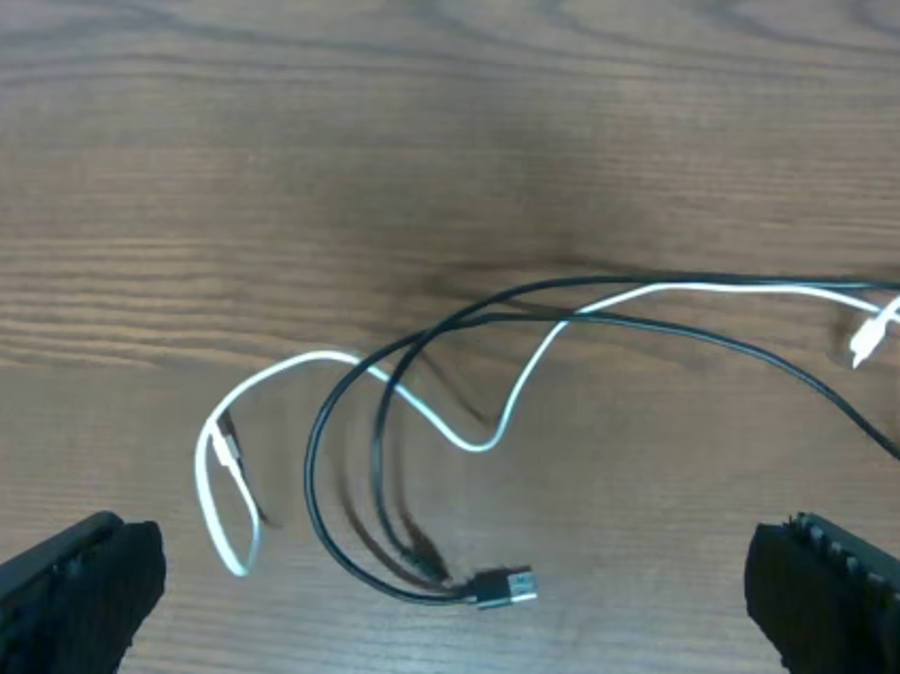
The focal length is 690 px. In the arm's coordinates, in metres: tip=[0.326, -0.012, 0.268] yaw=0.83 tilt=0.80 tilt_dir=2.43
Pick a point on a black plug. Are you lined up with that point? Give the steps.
Black plug: at (505, 587)
Spot straight below the gripper: (466, 559)
Gap right in the picture ≈ 0.019 m
Gap up in the picture ≈ -0.014 m
Picture right, in the arm's axes = (cos(yaw), sin(yaw)) = (cos(0.83), sin(0.83)) = (0.675, 0.738)
Picture up, in the arm's axes = (-sin(yaw), cos(yaw)) = (-0.738, 0.675)
Move = gap right * picture right + gap up * picture up = 0.019 * (0.675, 0.738) + (-0.014) * (-0.738, 0.675) = (0.023, 0.005) m
Goal = tip + move = (0.326, -0.012) + (0.023, 0.005) = (0.349, -0.007) m
Distance to move = sqrt(0.023^2 + 0.005^2) = 0.024 m
Lined up (within 0.02 m)? 0.024 >= 0.02, so no
